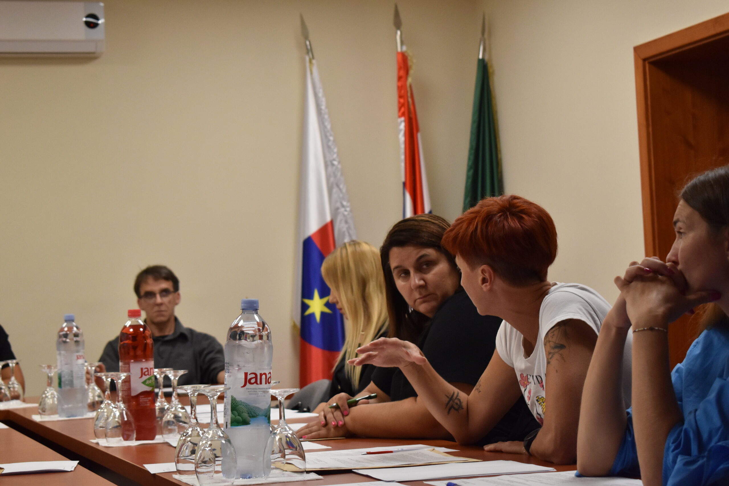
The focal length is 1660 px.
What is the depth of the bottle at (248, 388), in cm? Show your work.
Opposite edges: (250, 298), (245, 478)
Physical span ≈ 32.9 cm
Span in the image = √((250 - 245)² + (478 - 298)²) = 180 px
Depth = focal length × physical span / span in the image = 1660 × 32.9 / 180 = 303.4 cm
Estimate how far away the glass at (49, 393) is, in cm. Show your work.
Opposite edges: (47, 364), (48, 415)
Physical span ≈ 15.9 cm
Span in the image = √((48 - 47)² + (415 - 364)²) = 51 px
Depth = focal length × physical span / span in the image = 1660 × 15.9 / 51 = 517.5 cm
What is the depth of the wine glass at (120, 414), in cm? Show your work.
Opposite edges: (120, 372), (120, 442)
Physical span ≈ 17.4 cm
Span in the image = 442 - 372 = 70 px
Depth = focal length × physical span / span in the image = 1660 × 17.4 / 70 = 412.6 cm
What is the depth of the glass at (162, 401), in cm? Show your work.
Opposite edges: (160, 368), (160, 433)
Physical span ≈ 16.6 cm
Span in the image = 433 - 368 = 65 px
Depth = focal length × physical span / span in the image = 1660 × 16.6 / 65 = 423.9 cm
